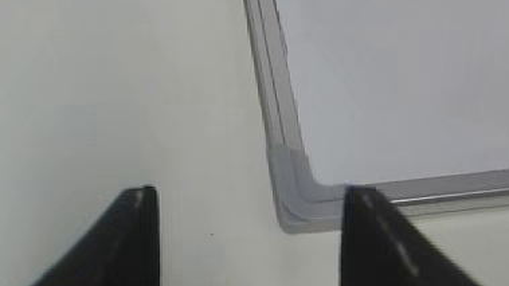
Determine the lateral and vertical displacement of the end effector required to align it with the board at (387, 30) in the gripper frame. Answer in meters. right by 0.099 m, then down by 0.058 m
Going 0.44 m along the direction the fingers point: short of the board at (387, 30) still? no
